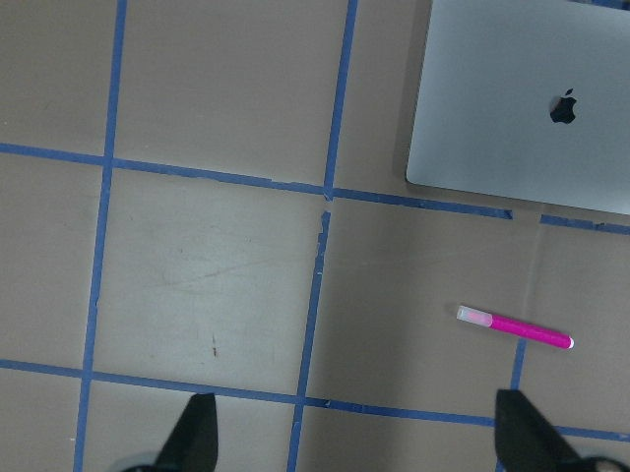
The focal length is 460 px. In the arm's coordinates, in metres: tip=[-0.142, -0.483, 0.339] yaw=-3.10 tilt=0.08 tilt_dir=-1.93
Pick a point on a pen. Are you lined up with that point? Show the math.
Pen: at (514, 327)
Where the gripper would land: (322, 276)
Offset right in the image ≈ 0.210 m
Offset up in the image ≈ -0.060 m
Image right, in the arm's axes = (cos(yaw), sin(yaw)) = (cos(-3.10), sin(-3.10)) = (-0.999, -0.042)
Image up, in the arm's axes = (-sin(yaw), cos(yaw)) = (0.042, -0.999)
Move = offset right × image right + offset up × image up = 0.210 × (-0.999, -0.042) + (-0.060) × (0.042, -0.999) = (-0.212, 0.051) m
Goal = tip + move = (-0.142, -0.483) + (-0.212, 0.051) = (-0.354, -0.432) m
Length of the move = √((-0.212)² + 0.051²) = 0.218 m
Lined up (within 0.02 m)? 0.218 ≥ 0.02, so no
